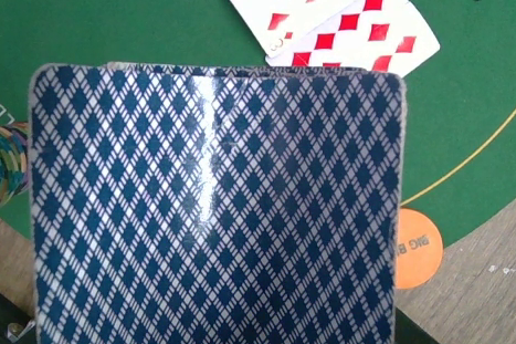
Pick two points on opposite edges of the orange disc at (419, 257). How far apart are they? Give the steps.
Actual span: about 4.3 cm
Endpoints: (419, 284), (421, 213)
Apparent span = sqrt((421 - 419)^2 + (284 - 213)^2) = 71 px
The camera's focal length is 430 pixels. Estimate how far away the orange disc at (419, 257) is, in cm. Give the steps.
Depth = focal length * actual span / apparent span = 430 * 4.3 / 71 = 26.0 cm
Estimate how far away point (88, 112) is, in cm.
5.7
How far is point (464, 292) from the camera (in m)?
0.261
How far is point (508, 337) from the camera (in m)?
0.260
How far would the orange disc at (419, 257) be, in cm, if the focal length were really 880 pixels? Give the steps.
Depth = focal length * actual span / apparent span = 880 * 4.3 / 71 = 53.3 cm
